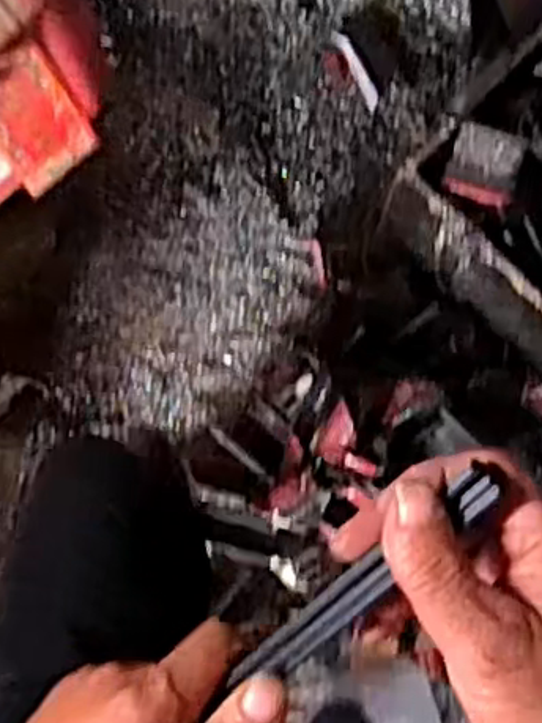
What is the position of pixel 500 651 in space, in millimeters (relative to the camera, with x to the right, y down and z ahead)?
(80, 101, 334)

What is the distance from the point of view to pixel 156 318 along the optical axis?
1.504 m

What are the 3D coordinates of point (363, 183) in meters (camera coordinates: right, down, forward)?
(0.144, -0.268, 1.522)

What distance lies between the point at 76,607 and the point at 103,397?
78.9 cm

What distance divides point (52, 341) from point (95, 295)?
9.0 centimetres

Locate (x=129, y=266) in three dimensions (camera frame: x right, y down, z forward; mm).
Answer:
(-202, -136, 1518)

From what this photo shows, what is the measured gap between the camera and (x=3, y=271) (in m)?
1.441

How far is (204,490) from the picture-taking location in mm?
1397

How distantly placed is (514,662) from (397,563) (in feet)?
0.176

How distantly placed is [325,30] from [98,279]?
20.21 inches

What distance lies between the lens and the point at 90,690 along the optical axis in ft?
1.322

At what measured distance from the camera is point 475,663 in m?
0.336

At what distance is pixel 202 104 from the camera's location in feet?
5.105

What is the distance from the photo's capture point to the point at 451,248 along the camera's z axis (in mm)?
1249

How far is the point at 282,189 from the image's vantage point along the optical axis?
1.535 m

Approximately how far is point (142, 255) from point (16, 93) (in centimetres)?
43.6

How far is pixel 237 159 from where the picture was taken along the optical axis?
1.544 metres

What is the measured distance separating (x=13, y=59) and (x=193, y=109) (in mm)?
493
